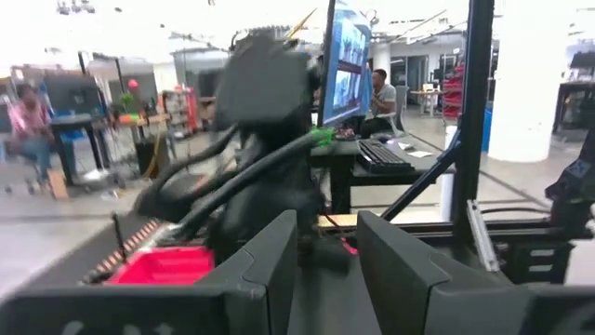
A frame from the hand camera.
For the spot at pixel 186,47 and the spot at pixel 153,158, which is farther from the camera?
spot at pixel 186,47
How far off is the spot at pixel 115,181 from whoever took this picture, in meters?
3.59
How far is the spot at pixel 72,224 from me, looking through this camera, in meters?
2.73
Distance, the spot at pixel 72,171 to the spot at pixel 153,158, in meters?
0.90
How far apart, point to point, are the spot at pixel 186,47 and the spot at pixel 68,235, in meters?
3.02
how much behind the spot at pixel 61,274 is the spot at pixel 72,171
In meters, please.
1.48
